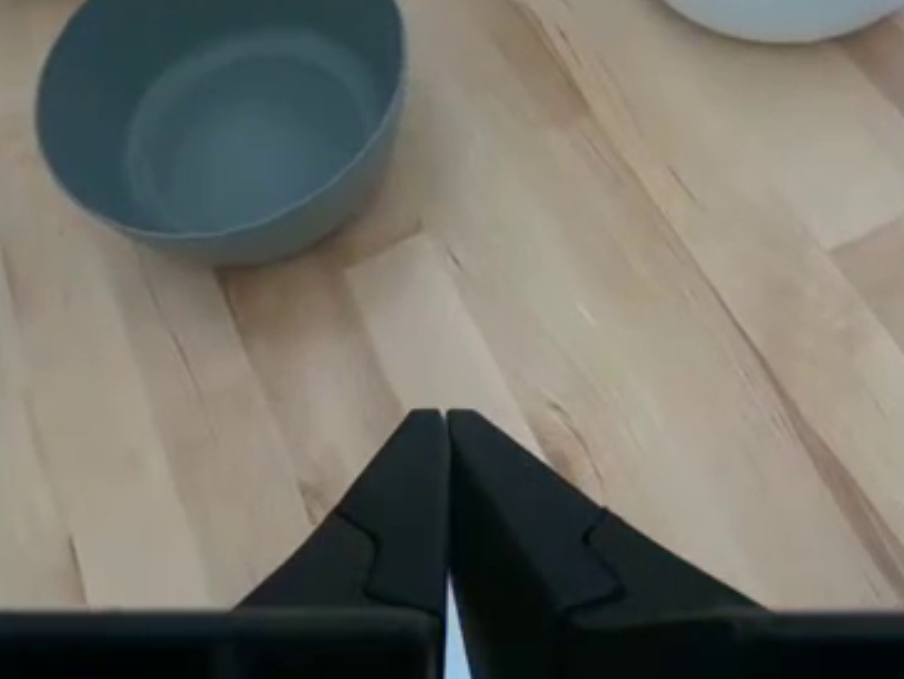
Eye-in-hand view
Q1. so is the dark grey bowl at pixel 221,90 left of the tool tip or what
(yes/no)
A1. yes

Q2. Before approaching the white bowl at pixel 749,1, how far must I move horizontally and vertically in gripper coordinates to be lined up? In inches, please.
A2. right by 5.6; up by 2.2

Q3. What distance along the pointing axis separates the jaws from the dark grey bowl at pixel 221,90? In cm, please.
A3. 31.2

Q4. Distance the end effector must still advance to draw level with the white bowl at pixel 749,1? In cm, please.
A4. 25.7

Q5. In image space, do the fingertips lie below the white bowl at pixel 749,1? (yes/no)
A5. yes

